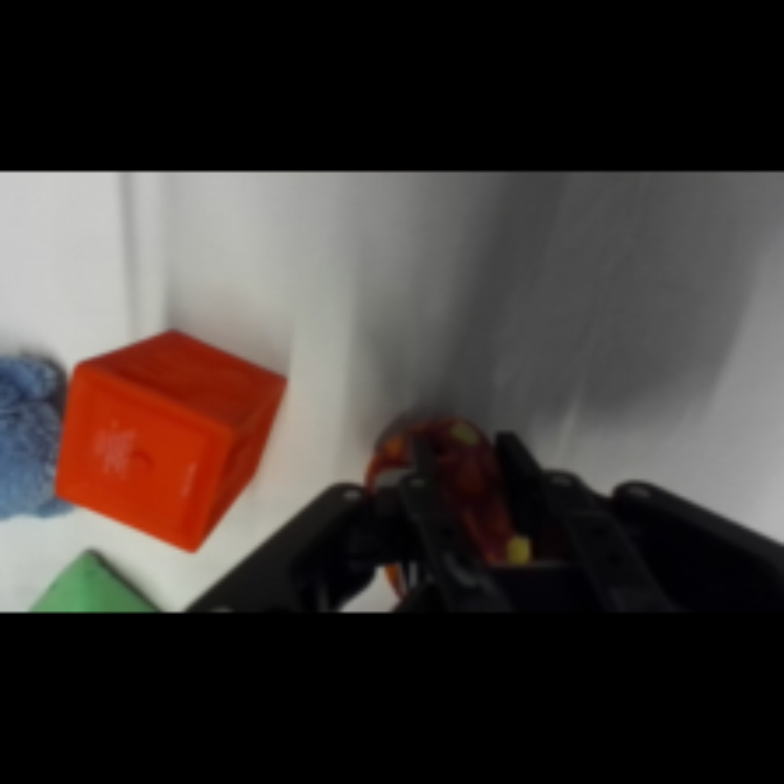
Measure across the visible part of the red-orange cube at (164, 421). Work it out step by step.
True size ≈ 7.3 cm
Opposite edges: (123, 522), (198, 340)
Apparent size = √((198 - 123)² + (522 - 340)²) = 197 px
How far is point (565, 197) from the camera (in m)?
0.15
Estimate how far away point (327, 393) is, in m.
0.18
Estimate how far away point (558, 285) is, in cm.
15.5
